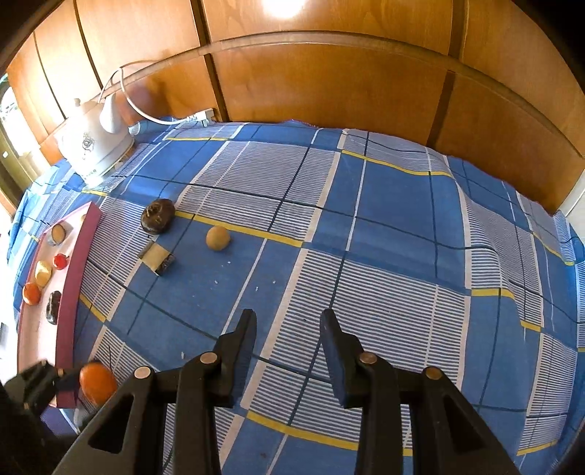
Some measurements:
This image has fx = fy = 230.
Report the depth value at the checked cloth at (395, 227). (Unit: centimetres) 21.3 centimetres
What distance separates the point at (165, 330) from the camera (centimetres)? 17.7 centimetres
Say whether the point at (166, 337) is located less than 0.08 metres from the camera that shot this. nope
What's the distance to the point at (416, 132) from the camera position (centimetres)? 28.3 centimetres
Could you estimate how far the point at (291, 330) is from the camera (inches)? 6.8 inches
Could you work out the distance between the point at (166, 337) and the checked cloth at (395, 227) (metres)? 0.248 metres
